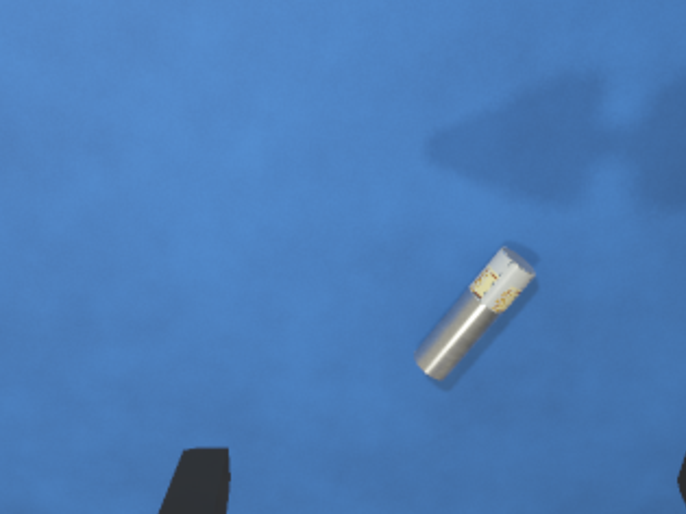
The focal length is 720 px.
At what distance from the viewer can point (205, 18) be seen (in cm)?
20.6

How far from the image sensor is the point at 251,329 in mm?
253

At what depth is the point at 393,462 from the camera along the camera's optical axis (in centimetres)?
28.4

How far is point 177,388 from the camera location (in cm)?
26.3

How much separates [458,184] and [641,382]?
111 millimetres

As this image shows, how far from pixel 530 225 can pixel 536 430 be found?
0.089 meters

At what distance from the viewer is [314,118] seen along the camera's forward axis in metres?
0.220

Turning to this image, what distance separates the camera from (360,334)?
0.256 m

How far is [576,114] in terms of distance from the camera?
223mm

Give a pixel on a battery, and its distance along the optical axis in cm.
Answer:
[473, 314], 23.8 cm

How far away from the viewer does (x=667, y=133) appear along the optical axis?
227 mm

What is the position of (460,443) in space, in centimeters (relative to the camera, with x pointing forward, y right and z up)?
(28.1, 4.6, -7.3)

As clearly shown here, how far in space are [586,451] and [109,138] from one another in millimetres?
214

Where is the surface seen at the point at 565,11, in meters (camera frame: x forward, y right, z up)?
(0.209, 0.065, 0.071)
